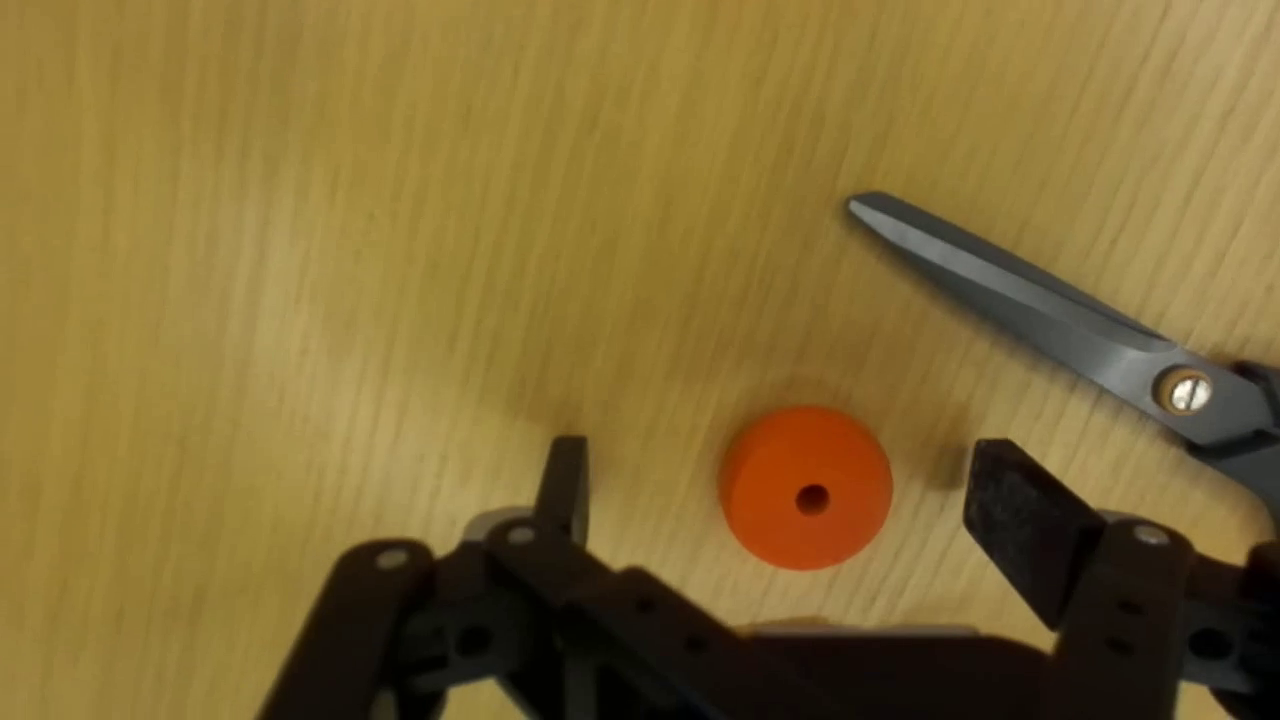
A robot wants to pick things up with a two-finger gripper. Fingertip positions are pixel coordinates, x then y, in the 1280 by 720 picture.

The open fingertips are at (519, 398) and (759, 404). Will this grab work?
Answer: No

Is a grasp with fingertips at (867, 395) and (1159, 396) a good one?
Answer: No

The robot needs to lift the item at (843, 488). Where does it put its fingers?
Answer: [[681, 536], [924, 422]]

